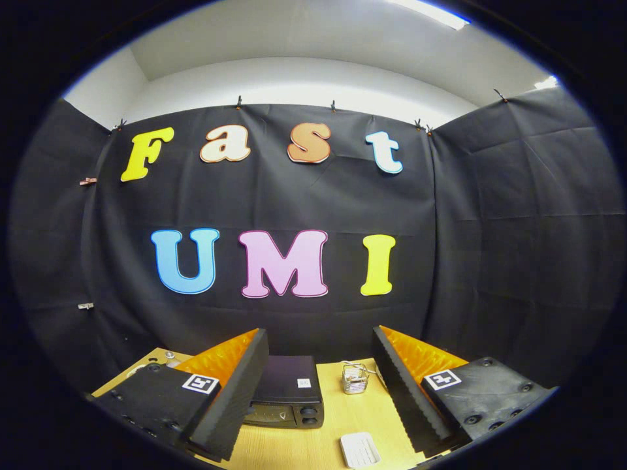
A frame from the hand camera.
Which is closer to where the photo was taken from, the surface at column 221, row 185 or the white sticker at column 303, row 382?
The white sticker at column 303, row 382.
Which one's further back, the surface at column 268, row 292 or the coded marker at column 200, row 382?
The surface at column 268, row 292.
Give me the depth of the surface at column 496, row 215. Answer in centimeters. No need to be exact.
Around 70 cm.
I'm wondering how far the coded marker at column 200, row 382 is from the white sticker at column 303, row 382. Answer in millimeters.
Around 451 mm.
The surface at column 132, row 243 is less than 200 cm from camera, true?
Yes.
